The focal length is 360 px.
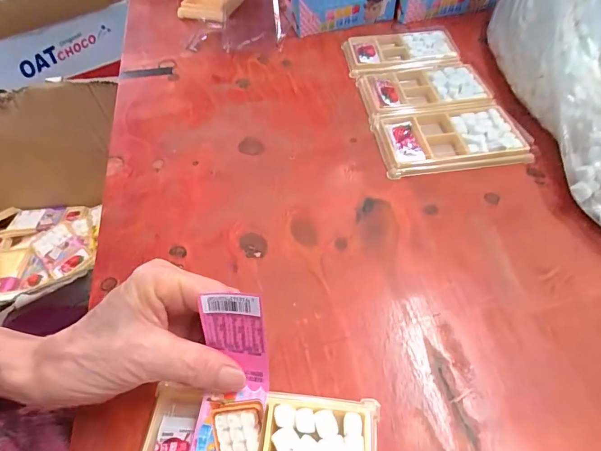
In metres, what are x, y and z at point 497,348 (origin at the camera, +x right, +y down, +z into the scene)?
(0.133, 0.083, 0.243)

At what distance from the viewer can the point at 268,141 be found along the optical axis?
38.1 cm

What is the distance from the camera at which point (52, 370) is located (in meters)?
0.17

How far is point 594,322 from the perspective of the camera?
24.9 centimetres

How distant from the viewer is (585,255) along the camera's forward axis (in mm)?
280

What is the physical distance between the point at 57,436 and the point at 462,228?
1.098 feet

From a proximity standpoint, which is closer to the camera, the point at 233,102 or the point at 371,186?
the point at 371,186

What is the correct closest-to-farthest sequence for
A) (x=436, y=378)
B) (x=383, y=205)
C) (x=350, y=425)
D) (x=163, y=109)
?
(x=350, y=425), (x=436, y=378), (x=383, y=205), (x=163, y=109)

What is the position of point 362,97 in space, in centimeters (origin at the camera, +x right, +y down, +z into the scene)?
(7.1, -14.7, 41.3)

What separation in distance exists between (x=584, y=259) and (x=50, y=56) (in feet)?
5.15

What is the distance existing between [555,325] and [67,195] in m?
0.88

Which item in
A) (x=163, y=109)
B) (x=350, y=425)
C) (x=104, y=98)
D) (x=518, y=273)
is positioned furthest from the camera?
(x=104, y=98)

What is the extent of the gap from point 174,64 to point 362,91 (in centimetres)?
25.5

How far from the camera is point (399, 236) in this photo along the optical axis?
301 mm

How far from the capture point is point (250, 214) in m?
0.32

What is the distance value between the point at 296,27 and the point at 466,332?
45.9 centimetres

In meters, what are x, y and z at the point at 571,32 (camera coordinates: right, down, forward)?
(0.259, -0.184, 0.343)

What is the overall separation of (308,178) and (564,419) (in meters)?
0.26

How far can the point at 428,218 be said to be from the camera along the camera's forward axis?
309 millimetres

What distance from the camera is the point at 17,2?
1.38 m

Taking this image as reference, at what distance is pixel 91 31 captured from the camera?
4.147 feet

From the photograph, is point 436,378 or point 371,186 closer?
point 436,378
